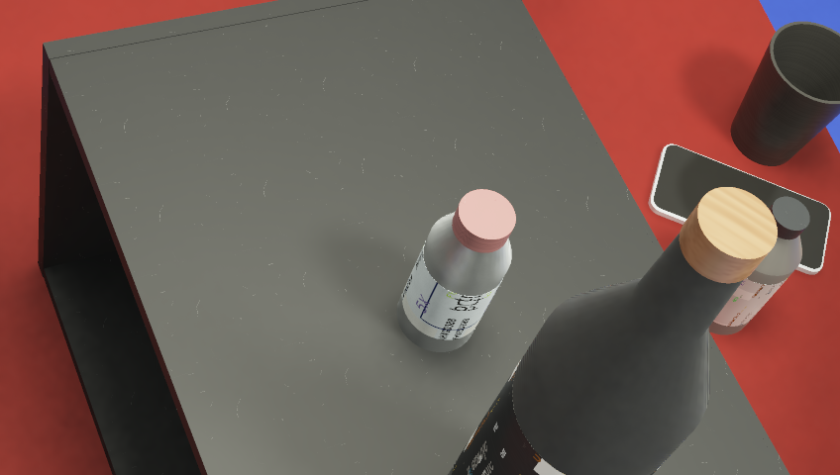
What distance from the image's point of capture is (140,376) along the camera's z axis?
1017 mm

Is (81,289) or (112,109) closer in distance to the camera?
(112,109)

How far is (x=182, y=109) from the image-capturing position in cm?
84.6

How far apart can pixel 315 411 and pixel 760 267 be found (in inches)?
17.85

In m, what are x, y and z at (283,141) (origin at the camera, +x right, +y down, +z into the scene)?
(-0.080, -0.057, 0.851)

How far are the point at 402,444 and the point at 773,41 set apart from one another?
23.52 inches

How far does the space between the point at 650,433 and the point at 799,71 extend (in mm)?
761

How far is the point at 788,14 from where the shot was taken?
8.852 feet

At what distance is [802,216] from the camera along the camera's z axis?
3.511 ft

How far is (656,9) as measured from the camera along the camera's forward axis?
1346 mm

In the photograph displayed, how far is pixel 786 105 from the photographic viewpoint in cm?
119.6

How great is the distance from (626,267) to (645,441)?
0.291 meters

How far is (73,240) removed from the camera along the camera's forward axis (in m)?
1.028

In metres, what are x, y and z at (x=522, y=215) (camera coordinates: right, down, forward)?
(0.061, -0.013, 0.863)

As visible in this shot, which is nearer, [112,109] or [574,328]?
[574,328]

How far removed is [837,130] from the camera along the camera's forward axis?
257.0cm

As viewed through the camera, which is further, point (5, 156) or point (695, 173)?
point (695, 173)
